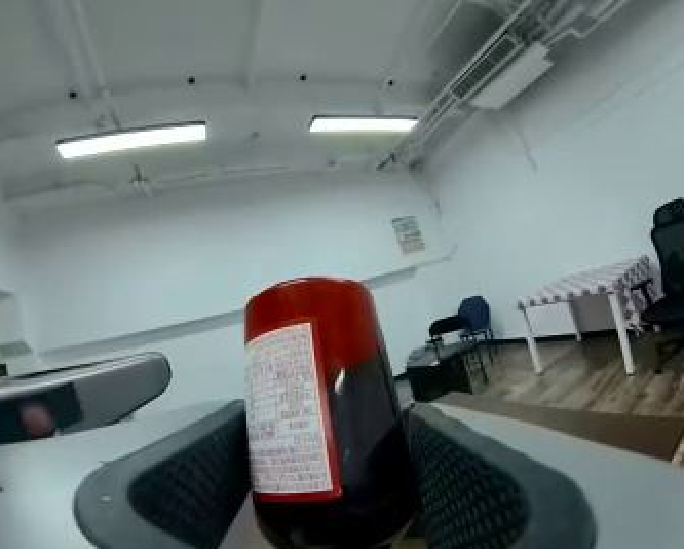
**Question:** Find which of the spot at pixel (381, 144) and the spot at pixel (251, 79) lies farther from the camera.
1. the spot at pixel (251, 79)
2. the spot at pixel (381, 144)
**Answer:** 2.

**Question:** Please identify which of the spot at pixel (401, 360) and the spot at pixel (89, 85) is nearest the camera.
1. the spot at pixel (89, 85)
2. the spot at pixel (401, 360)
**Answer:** 1.

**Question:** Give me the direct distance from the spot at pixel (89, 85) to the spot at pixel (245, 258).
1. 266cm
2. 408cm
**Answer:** 1.

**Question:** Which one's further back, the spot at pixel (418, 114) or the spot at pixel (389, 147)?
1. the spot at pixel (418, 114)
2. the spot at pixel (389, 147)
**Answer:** 2.

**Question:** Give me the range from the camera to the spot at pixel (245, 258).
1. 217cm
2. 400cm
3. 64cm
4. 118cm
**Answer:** 2.

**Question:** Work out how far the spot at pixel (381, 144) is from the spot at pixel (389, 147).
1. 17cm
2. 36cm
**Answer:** 1.

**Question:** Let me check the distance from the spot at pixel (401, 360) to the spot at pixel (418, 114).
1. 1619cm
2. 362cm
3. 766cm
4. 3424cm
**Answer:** 2.

